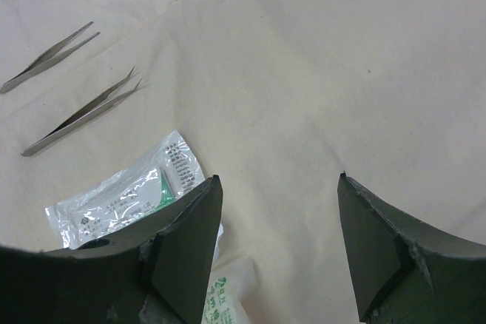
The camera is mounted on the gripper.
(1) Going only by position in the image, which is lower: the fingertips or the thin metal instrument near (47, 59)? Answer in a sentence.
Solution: The fingertips are lower in the image.
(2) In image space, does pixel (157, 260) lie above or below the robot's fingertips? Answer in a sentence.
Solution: In the image, pixel (157, 260) is below the robot's fingertips.
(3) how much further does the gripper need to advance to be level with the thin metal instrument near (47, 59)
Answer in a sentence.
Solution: Along the tool axis, the thin metal instrument near (47, 59) sits beyond the tool tip by 0.161 m.
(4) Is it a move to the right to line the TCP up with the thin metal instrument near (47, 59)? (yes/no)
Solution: no
